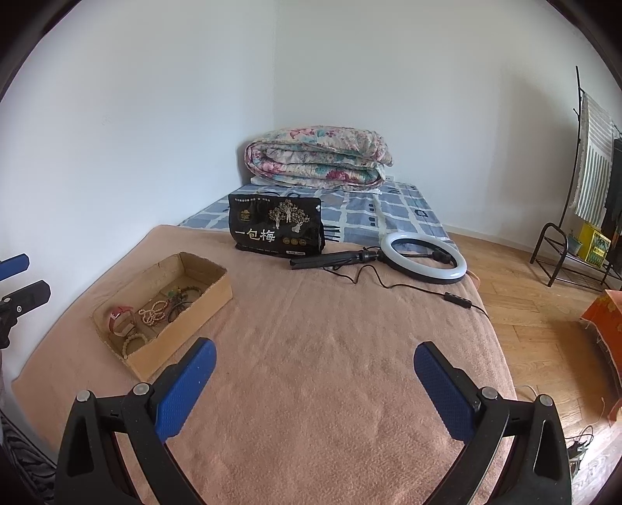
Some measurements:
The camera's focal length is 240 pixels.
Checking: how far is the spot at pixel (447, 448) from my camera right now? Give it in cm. 21.0 cm
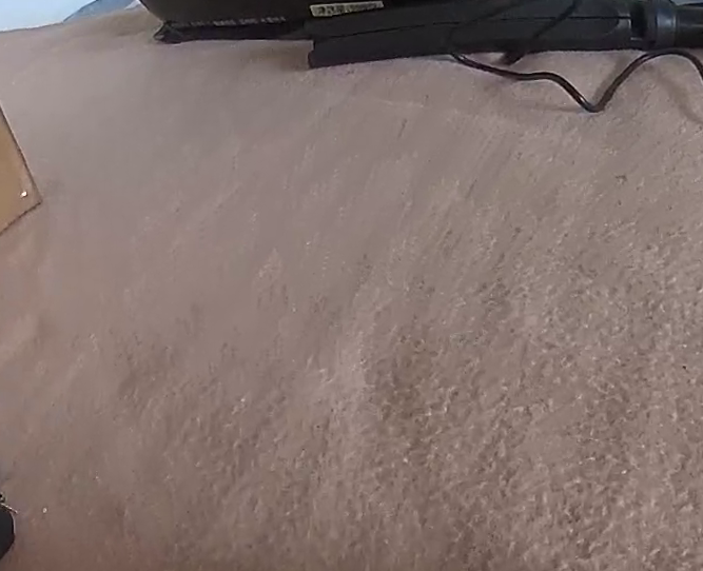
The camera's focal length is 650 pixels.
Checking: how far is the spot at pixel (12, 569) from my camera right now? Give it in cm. 14.7 cm
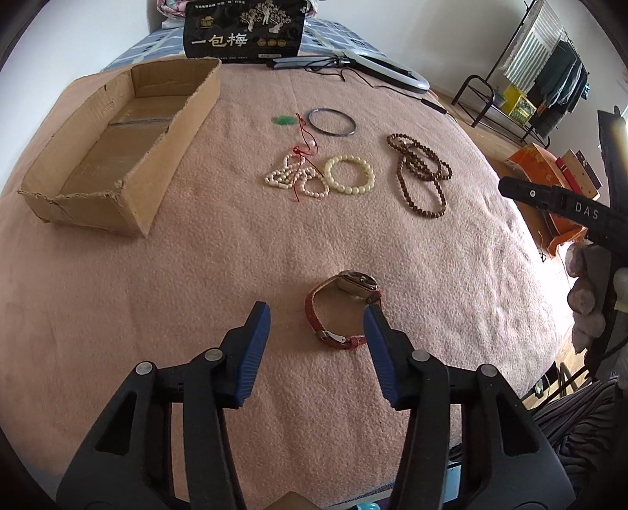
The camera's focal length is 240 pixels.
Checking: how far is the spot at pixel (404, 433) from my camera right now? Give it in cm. 14.2 cm
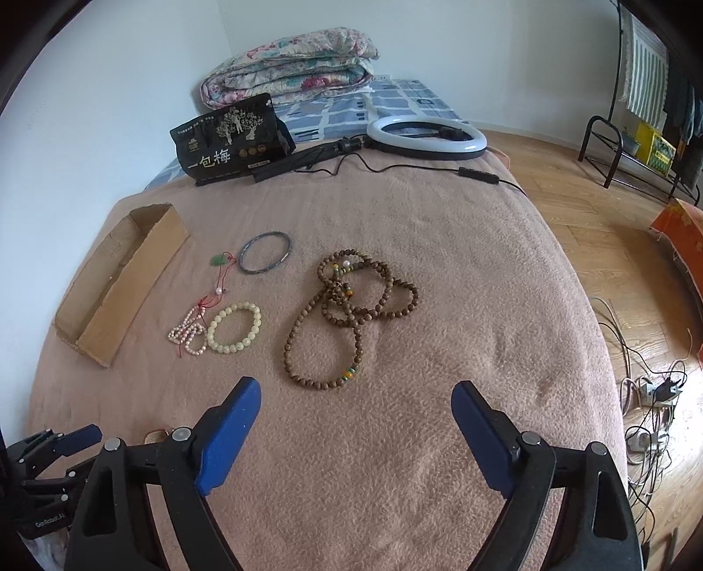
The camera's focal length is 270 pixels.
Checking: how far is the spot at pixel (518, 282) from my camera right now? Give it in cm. 25.1 cm
